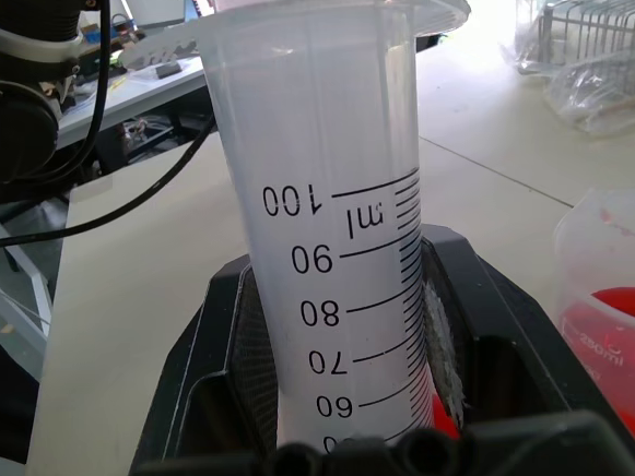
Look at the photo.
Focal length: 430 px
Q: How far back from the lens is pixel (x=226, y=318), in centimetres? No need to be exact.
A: 7
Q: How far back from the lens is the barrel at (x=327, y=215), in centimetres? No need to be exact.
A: 7
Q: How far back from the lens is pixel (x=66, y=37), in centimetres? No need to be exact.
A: 21
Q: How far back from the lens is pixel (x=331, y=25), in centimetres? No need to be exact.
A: 6
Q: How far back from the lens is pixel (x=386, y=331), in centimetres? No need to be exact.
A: 8
